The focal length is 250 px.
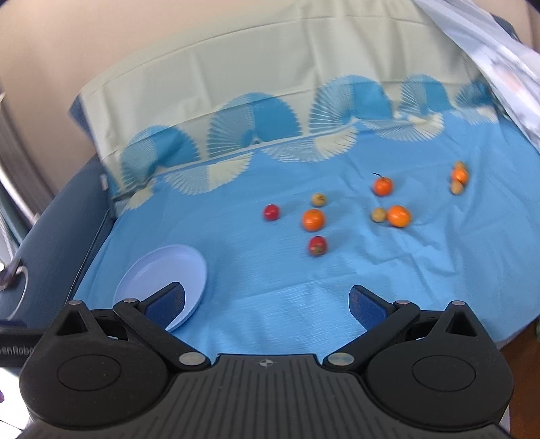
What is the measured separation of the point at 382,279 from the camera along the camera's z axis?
0.322m

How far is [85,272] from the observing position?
48.8cm

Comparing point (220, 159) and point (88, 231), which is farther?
point (220, 159)

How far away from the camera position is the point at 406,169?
0.480 meters

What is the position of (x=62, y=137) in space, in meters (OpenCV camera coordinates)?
(-0.857, -0.371, 0.743)

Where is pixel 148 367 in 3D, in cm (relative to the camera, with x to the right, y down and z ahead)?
(-2.9, 3.5, 5.0)

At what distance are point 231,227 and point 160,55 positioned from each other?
526 millimetres

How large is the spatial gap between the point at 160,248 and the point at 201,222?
0.110m

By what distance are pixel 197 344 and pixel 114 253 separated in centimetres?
34.6

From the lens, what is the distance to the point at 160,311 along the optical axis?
102 millimetres

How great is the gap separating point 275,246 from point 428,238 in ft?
0.839

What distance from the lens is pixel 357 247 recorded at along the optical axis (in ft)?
1.228

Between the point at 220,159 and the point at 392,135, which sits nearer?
the point at 392,135

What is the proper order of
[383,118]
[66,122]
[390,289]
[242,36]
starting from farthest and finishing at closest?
1. [66,122]
2. [383,118]
3. [242,36]
4. [390,289]

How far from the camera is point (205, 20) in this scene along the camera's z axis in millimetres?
515

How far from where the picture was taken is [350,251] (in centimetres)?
37.3

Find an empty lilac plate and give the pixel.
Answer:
[162,284]

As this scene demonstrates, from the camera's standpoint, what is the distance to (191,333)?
1.109 feet
